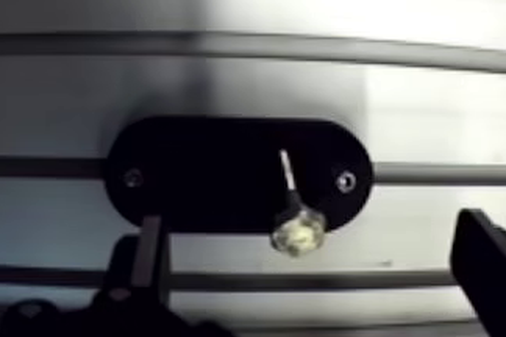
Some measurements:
In the real world, the longest dimension of the black oval plate at <206, 175> is about 103 millimetres.
The nearer to the camera, of the thin silver bolt at <295, 209> and the slotted aluminium table at <19, 81>, is the thin silver bolt.
The black oval plate at <206, 175> lies at roughly 225 millimetres from the camera.
